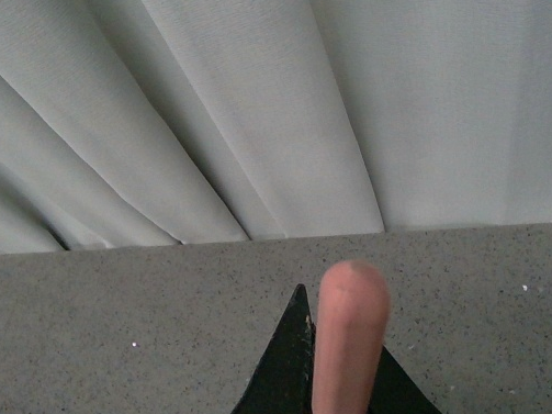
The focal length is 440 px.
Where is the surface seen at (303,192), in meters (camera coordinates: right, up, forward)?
(0.023, 0.012, 0.369)

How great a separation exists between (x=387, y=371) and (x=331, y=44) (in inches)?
9.72

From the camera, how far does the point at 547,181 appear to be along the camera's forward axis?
1.053 ft

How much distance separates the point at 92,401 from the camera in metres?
0.415

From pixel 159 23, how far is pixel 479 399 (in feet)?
1.055

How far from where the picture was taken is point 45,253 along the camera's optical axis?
57.2 cm

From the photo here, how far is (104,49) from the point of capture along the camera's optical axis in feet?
0.993

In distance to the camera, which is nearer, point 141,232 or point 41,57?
point 41,57

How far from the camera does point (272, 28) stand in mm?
243

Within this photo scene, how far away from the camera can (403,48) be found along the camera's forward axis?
261 mm

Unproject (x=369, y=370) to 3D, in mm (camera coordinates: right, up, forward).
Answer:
(13, -23, 61)

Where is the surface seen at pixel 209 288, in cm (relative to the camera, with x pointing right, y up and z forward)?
(-6.8, -8.2, 44.4)

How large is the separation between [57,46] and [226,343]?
0.277 metres

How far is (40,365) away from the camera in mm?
464

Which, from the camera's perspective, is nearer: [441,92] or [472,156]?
[441,92]

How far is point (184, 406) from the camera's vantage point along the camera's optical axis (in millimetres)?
379

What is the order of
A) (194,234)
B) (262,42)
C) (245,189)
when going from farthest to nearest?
(194,234), (245,189), (262,42)

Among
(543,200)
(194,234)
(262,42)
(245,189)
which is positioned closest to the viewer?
(262,42)

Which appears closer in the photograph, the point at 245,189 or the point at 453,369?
the point at 453,369

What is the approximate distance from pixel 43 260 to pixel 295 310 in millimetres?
568

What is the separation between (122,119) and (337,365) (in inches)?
12.06

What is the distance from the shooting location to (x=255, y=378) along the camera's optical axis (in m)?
0.070

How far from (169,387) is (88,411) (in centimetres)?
8.8
